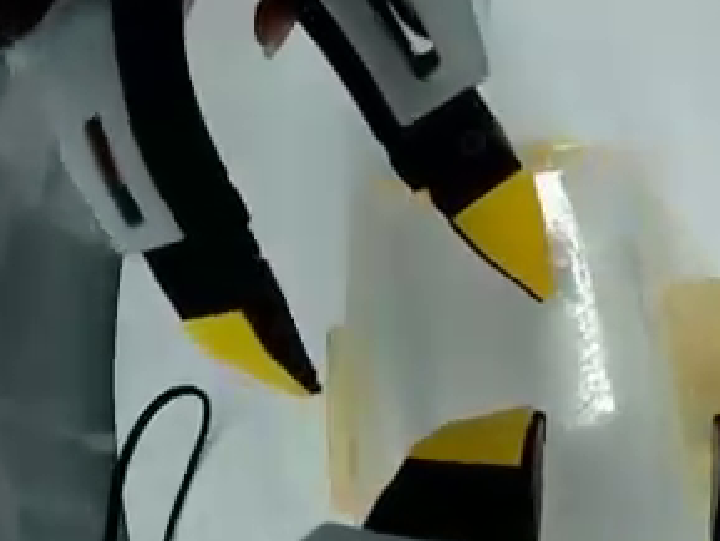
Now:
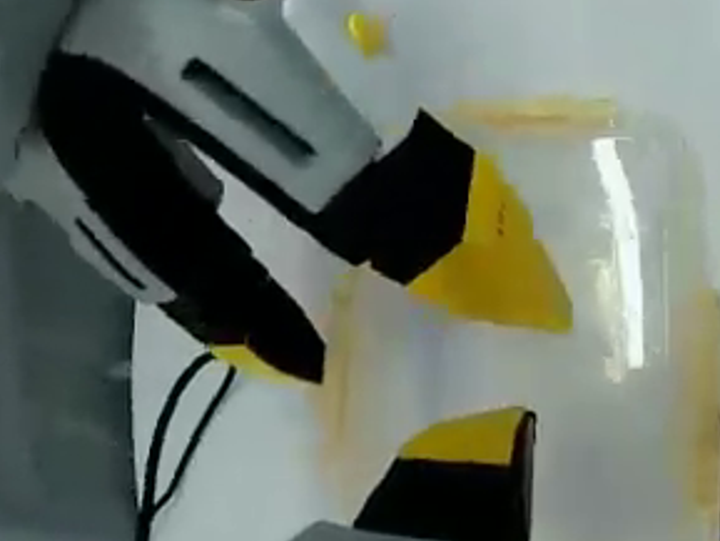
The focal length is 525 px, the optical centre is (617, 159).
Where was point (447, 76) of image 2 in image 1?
hidden
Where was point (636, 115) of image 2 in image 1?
[597, 152]
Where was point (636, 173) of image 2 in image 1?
[602, 204]
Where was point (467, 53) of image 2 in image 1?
hidden
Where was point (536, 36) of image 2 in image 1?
[496, 85]
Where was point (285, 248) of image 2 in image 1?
hidden
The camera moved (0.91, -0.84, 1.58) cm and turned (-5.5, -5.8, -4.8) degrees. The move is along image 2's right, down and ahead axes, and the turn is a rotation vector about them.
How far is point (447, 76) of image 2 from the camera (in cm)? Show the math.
Same point in image 1: hidden, so can't triangulate
Estimated depth ≈ 26.7 cm
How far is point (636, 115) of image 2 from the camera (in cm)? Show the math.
Same point in image 1: (597, 152)
Lens distortion: small
With the camera's turn undone = (597, 152) rotated by (5.5, 5.8, 4.8) degrees = (653, 102)
Parallax in x = 653 - 636 = 17 px
Pixels from centre = 653 - 617 = 36 px
Depth = (focal length * move right - pixels from centre * move ahead) / parallax = (525 * 0.91 - 36 * 1.58) / 17 = (477.75 - 56.88) / 17 = 420.87 / 17 = 24.8 cm
